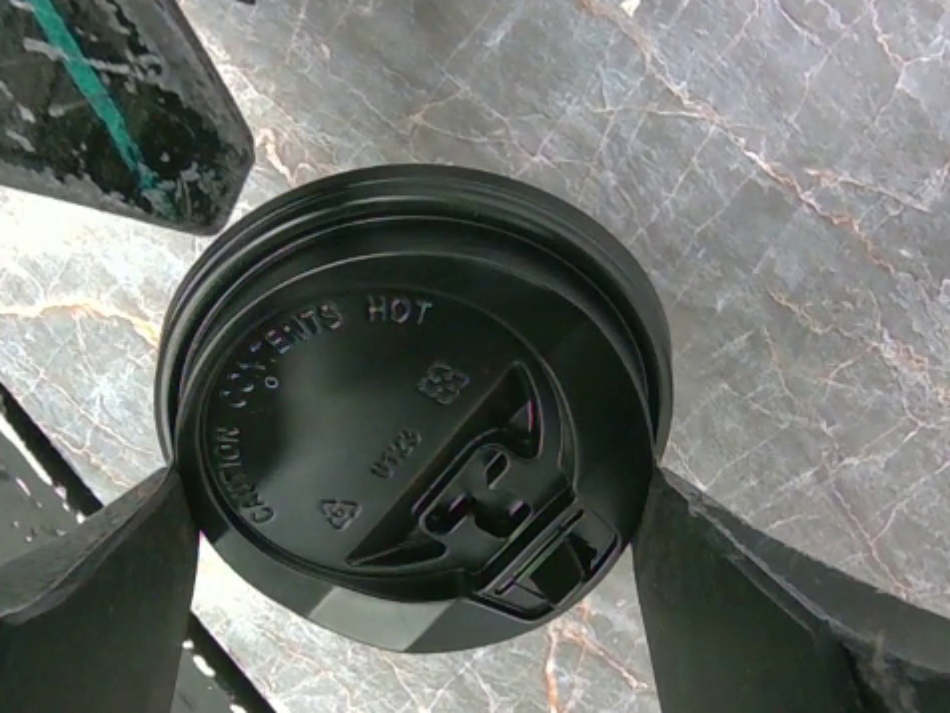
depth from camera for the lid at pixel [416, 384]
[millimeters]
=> 131 mm
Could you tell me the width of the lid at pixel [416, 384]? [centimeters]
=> 8.0 cm
